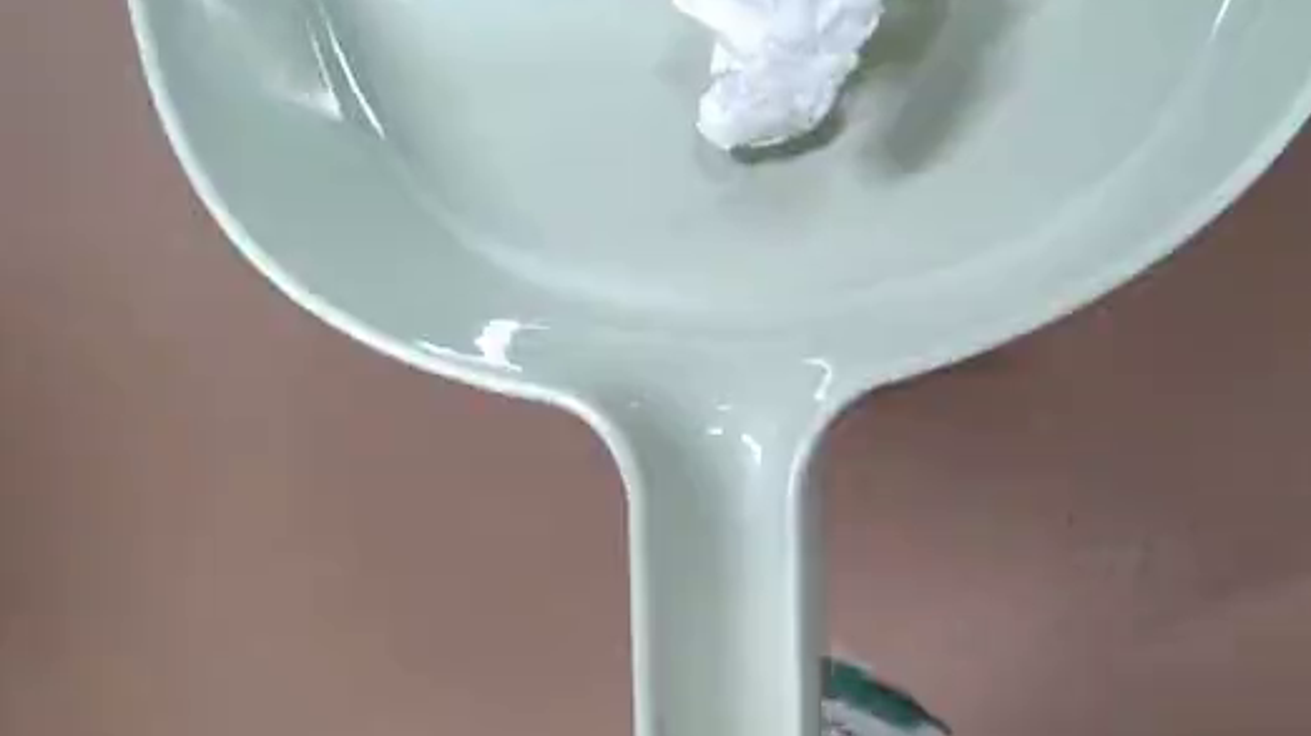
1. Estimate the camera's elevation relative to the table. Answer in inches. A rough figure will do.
The camera is at 12 inches.
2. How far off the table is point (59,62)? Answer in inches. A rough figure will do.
Its height is 0 inches.
